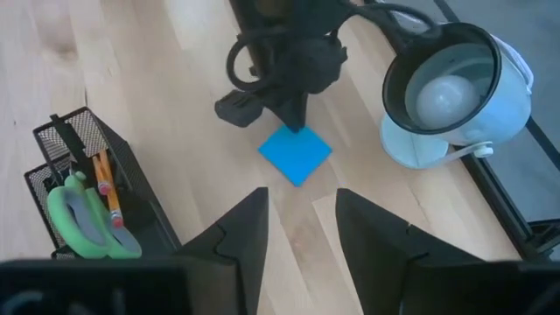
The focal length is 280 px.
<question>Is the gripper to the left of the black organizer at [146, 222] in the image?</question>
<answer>no</answer>
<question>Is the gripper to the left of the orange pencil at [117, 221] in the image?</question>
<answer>no</answer>
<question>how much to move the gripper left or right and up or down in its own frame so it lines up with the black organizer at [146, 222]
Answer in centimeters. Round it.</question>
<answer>The gripper should go 17 cm to the left and 14 cm down.</answer>
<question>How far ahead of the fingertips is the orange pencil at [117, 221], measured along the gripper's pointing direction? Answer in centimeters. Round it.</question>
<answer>9 cm ahead.</answer>
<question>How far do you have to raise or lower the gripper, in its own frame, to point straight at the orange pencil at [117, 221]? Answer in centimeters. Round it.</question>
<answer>For the arm to point straight at the orange pencil at [117, 221], its up/down shift in the gripper frame is 7 cm down.</answer>
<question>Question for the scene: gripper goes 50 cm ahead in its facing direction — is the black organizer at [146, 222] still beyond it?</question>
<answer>no</answer>
